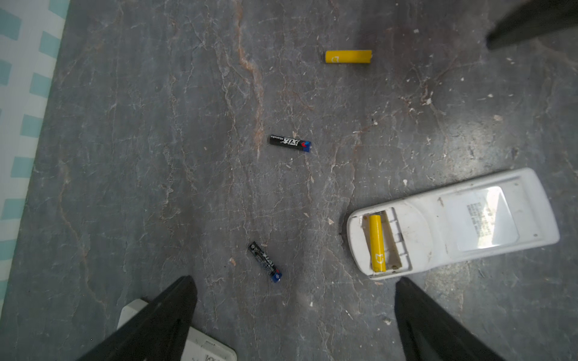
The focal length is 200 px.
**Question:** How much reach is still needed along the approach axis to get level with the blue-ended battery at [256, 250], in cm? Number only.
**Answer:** 8.9

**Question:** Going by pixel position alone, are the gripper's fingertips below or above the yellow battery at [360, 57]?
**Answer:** below

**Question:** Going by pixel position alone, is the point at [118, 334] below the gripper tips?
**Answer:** yes

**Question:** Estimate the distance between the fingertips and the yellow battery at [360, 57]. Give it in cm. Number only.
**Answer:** 19.5

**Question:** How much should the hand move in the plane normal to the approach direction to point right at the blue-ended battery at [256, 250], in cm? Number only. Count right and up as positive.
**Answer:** -3.5, -6.6

